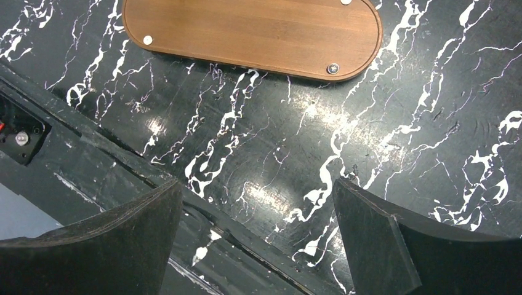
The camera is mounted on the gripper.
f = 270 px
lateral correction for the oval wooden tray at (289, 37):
right
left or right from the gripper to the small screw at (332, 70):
right
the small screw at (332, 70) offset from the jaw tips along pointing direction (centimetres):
16.7
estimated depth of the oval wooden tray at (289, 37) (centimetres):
29.5
